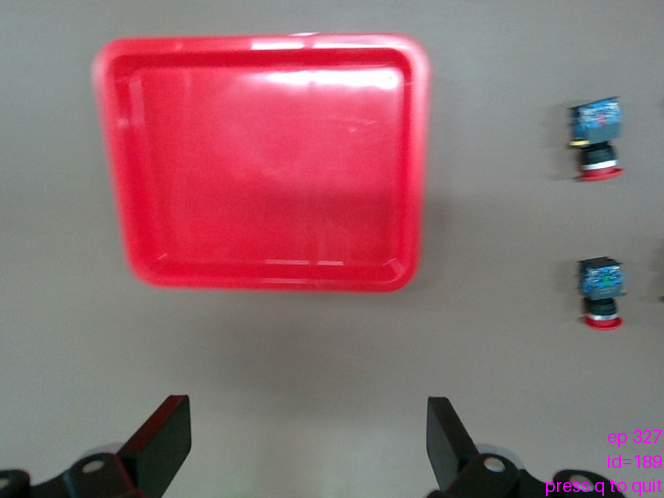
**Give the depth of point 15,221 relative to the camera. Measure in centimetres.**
49.1

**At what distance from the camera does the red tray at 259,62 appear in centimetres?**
41.2

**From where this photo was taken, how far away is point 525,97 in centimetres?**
41.3

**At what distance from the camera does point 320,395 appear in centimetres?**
54.1

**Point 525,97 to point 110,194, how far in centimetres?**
47.6

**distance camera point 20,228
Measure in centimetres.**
49.4

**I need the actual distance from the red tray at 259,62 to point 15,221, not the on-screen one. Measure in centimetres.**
36.2

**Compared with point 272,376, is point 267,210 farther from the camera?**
No.

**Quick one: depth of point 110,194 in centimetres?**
47.3

